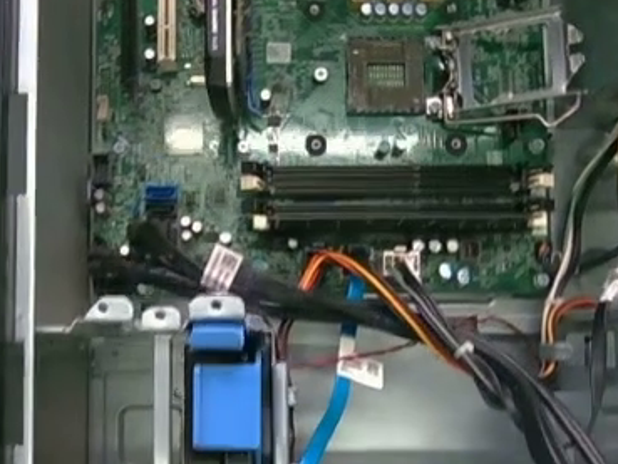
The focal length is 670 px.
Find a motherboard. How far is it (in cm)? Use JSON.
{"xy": [324, 66], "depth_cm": 35.8}
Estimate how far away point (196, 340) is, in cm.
20.7
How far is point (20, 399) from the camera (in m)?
0.199
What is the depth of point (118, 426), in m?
0.362
